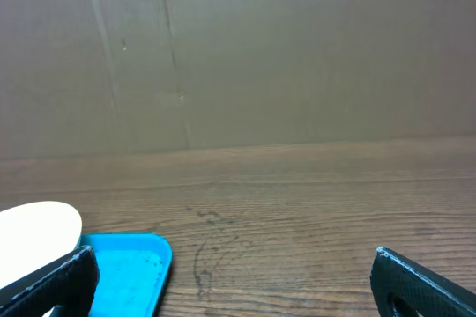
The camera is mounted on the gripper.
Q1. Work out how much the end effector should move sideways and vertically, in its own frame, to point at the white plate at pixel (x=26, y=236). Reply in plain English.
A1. To center the white plate at pixel (x=26, y=236) on the tool axis, the gripper moves 282 mm to the left and 187 mm down.

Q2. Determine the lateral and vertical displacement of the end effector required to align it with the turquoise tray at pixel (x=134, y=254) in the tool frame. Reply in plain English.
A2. It's 124 mm to the left and 186 mm down.

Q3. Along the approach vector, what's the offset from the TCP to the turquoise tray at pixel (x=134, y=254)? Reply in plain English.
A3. 199 mm forward.

